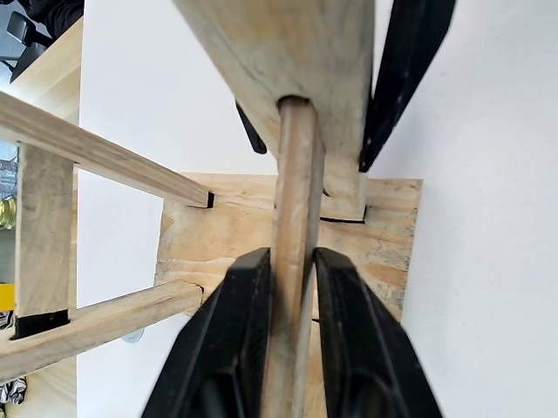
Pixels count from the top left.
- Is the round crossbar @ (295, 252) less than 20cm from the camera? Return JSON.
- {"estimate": true}
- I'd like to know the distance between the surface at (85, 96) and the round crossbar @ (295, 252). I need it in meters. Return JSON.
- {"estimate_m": 0.423}
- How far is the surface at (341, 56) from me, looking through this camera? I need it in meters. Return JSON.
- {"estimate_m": 0.058}
